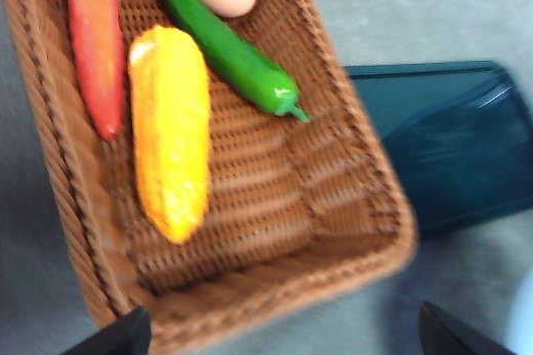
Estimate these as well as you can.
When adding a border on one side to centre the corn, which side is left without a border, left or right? Right.
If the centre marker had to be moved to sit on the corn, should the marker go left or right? Left.
